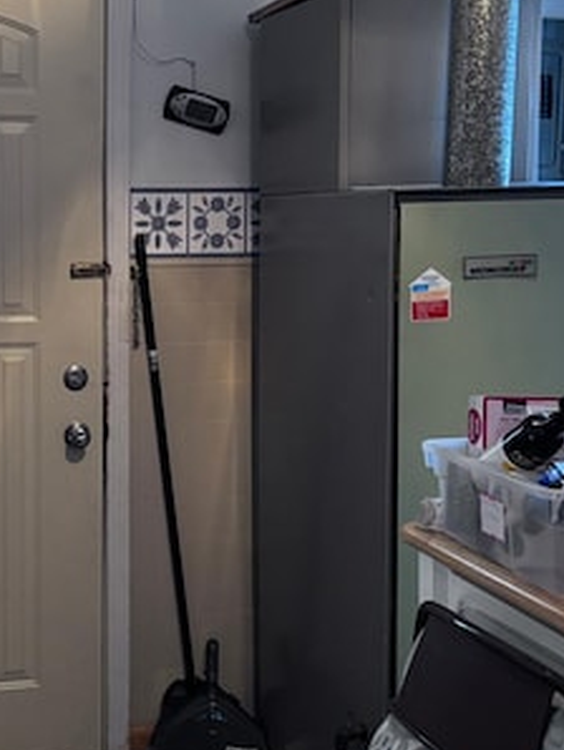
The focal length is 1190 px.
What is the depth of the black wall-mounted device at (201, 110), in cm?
310.5
